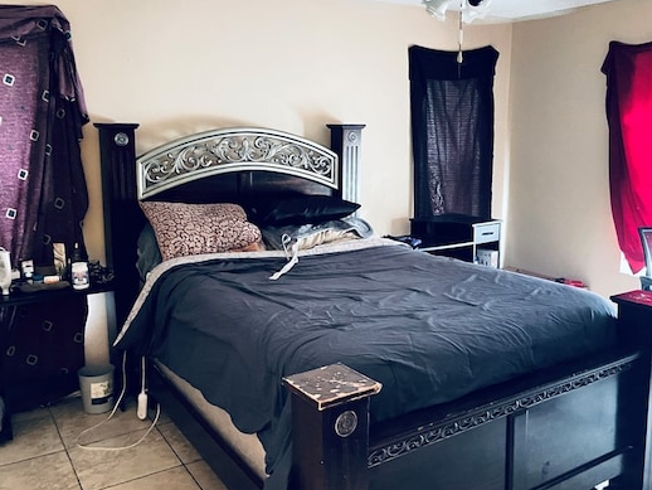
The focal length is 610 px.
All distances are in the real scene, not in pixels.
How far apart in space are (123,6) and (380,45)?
1.89 metres

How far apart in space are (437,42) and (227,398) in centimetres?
357

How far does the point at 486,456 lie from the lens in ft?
6.75

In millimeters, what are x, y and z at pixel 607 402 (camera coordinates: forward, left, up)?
(2410, -1113, -621)

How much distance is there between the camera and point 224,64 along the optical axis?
386 cm

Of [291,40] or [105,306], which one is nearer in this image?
[105,306]

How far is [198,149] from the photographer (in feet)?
12.2

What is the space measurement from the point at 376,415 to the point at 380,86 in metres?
3.22

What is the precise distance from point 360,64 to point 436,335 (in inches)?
111

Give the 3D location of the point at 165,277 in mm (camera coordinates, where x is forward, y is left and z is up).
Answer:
(3068, 809, -164)

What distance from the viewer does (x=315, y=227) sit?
3.72 metres

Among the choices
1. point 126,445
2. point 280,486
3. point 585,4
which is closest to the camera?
point 280,486

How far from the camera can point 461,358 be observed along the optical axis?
2.04 m

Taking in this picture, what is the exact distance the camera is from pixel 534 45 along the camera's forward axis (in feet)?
16.4

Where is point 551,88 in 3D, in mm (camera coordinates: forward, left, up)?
(4917, -1858, 1284)

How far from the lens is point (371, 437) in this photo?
1.77 m

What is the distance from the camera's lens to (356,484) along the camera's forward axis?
5.57 feet

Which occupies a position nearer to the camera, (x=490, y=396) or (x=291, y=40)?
(x=490, y=396)

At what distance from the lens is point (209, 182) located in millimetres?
3762

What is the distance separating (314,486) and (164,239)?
6.24ft

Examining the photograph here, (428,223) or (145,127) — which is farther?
(428,223)

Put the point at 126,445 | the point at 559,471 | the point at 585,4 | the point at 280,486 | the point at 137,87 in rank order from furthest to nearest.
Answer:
the point at 585,4, the point at 137,87, the point at 126,445, the point at 559,471, the point at 280,486

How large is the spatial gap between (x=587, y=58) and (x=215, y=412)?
386 centimetres
